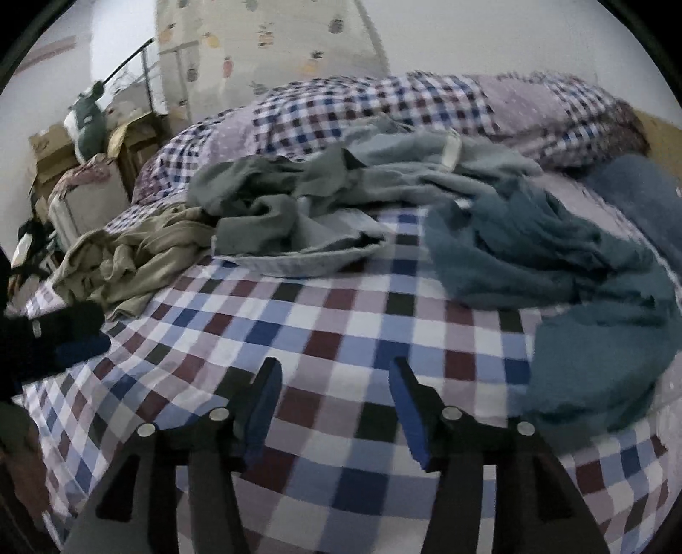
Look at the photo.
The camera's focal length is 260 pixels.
**Question:** How far is the spot at column 547, row 318 from me, looking through this camera?
a: 0.055 m b: 0.123 m c: 0.082 m d: 0.184 m
**Answer:** d: 0.184 m

**Question:** checking depth order, the spot at column 323, row 233 or the spot at column 498, row 154 nearer the camera?
a: the spot at column 498, row 154 b: the spot at column 323, row 233
**Answer:** b: the spot at column 323, row 233

**Question:** Which is closer to the camera if you compare the spot at column 409, row 260 and the spot at column 281, row 474?
a: the spot at column 409, row 260 b: the spot at column 281, row 474
**Answer:** b: the spot at column 281, row 474

**Question:** I'd like the distance from the camera to the spot at column 213, row 210.
a: 0.165 m b: 0.291 m
**Answer:** b: 0.291 m

**Question:** What's the depth to the spot at column 264, row 488?
a: 0.173 m b: 0.103 m
**Answer:** b: 0.103 m

**Question:** The spot at column 409, row 260 from the spot at column 323, row 233, distance?
a: 0.019 m b: 0.090 m c: 0.042 m
**Answer:** b: 0.090 m

